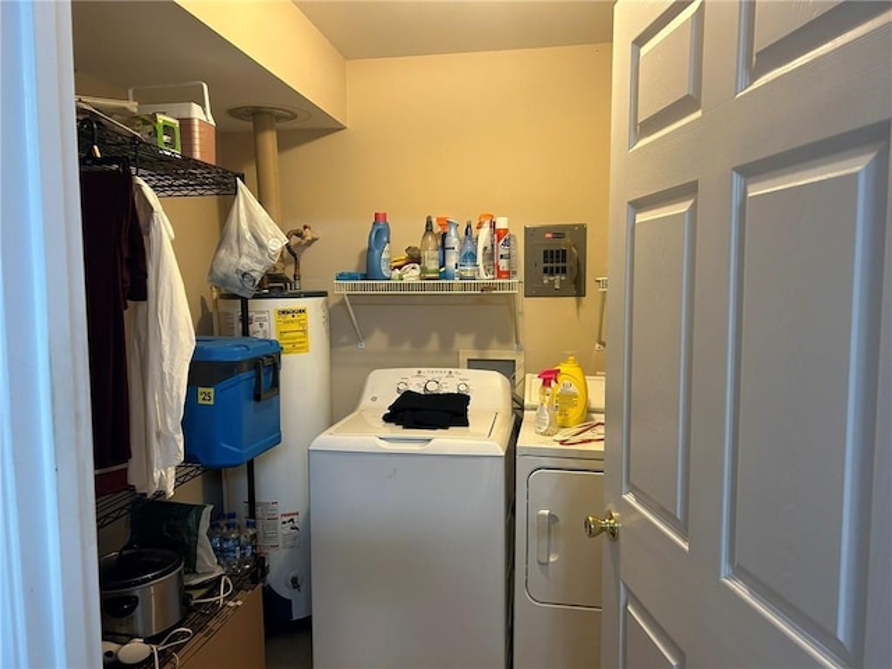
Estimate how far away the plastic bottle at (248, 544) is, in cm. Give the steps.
Endpoints: (248, 518), (248, 566)
Actual size ~ 17.7 cm
Apparent size = 566 - 518 = 48 px
Focal length ~ 600 px
Distance = focal length * actual size / apparent size = 600 * 17.7 / 48 = 221.2 cm
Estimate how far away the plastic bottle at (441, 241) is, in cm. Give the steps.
Endpoints: (442, 216), (442, 268)
Actual size ~ 21.9 cm
Apparent size = 268 - 216 = 52 px
Distance = focal length * actual size / apparent size = 600 * 21.9 / 52 = 252.7 cm
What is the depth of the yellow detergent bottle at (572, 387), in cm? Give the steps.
Endpoints: (572, 355), (572, 427)
Actual size ~ 26.1 cm
Apparent size = 427 - 355 = 72 px
Distance = focal length * actual size / apparent size = 600 * 26.1 / 72 = 217.5 cm
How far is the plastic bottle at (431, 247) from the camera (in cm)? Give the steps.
Endpoints: (428, 215), (430, 279)
Actual size ~ 26.3 cm
Apparent size = sqrt((430 - 428)**2 + (279 - 215)**2) = 64 px
Distance = focal length * actual size / apparent size = 600 * 26.3 / 64 = 246.6 cm
